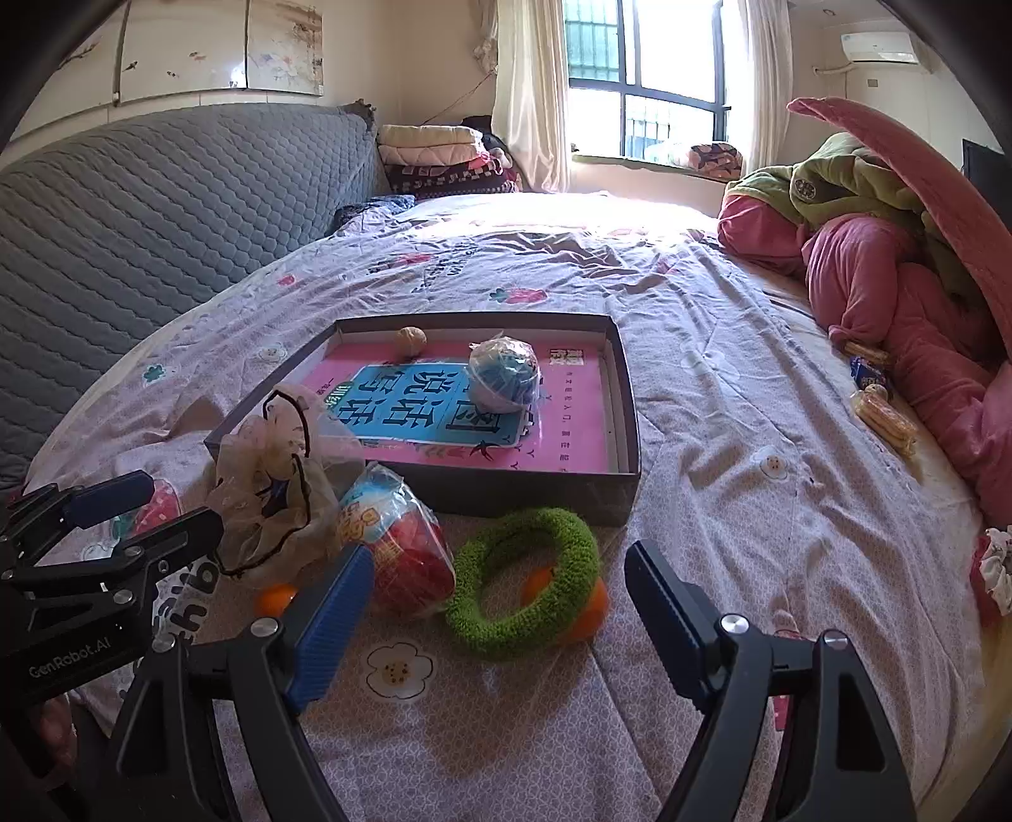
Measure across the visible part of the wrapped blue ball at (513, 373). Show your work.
Real size ≈ 4.7 cm
Edge pixels: (470, 379), (539, 370)
Size in the image = √((539 - 470)² + (379 - 370)²) = 70 px
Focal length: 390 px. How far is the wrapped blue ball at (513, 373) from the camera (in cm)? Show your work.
Distance = focal length × real size / size in the image = 390 × 4.7 / 70 = 26.2 cm
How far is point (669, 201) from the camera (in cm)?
224.2
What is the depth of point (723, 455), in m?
0.24
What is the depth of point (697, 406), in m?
0.29
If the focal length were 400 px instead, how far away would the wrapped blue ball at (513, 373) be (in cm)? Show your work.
Distance = focal length × real size / size in the image = 400 × 4.7 / 70 = 26.9 cm
